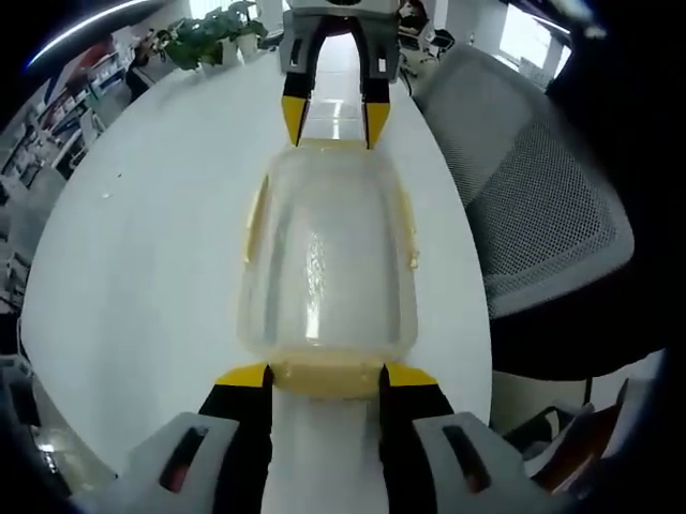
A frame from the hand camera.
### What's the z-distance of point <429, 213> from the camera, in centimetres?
roughly 22.7 centimetres

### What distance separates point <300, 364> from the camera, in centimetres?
roughly 11.2 centimetres

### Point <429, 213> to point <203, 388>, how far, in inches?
roughly 11.1 inches

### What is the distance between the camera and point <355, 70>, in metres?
roughly 0.425 metres

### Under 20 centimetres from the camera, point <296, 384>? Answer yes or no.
yes

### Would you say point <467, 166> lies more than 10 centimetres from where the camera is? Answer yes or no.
yes

